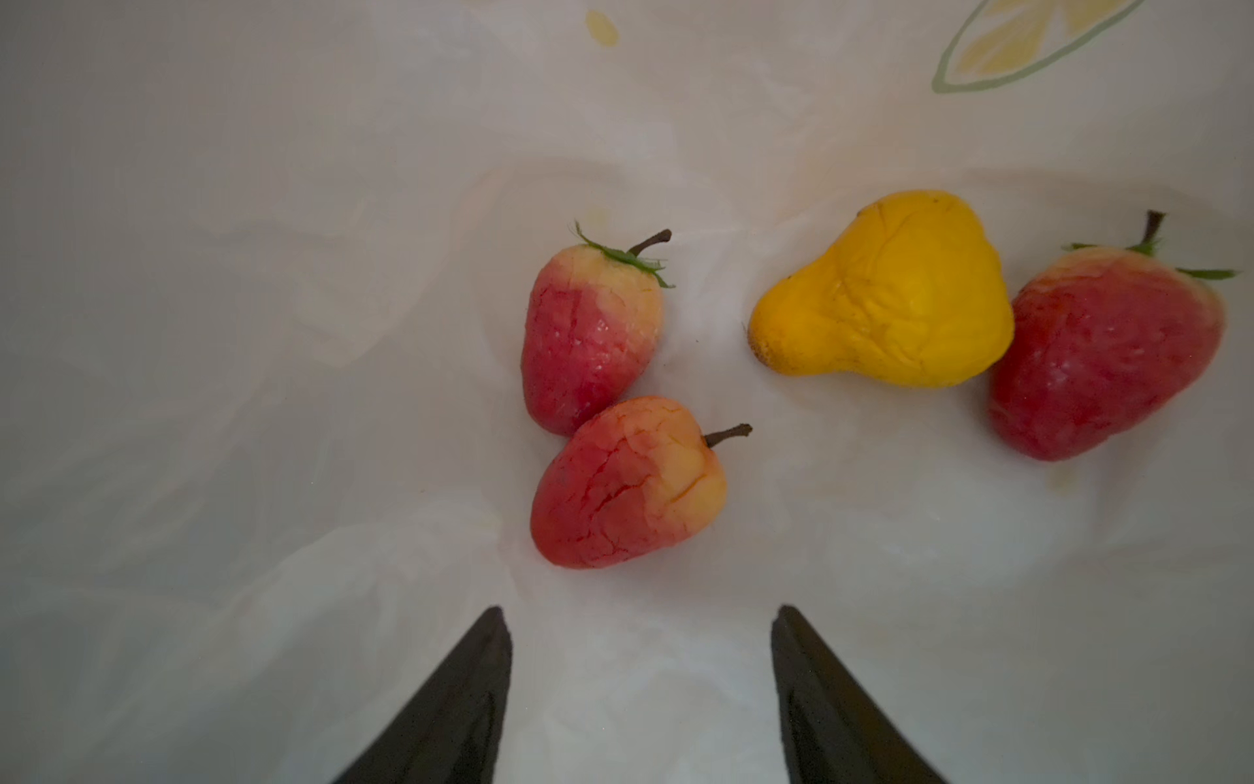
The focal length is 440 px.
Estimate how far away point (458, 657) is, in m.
0.076
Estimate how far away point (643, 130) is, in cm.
23.7
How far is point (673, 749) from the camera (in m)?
0.154
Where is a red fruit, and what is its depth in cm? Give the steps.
Pixel: (594, 311)
Opposite edges: (526, 317), (658, 339)
Size in pixels = sqrt((658 - 526)^2 + (339 - 317)^2) = 134 px
Physical size ≈ 5.1 cm
Distance from the camera = focal length * physical size / size in pixels = 440 * 5.1 / 134 = 16.7 cm
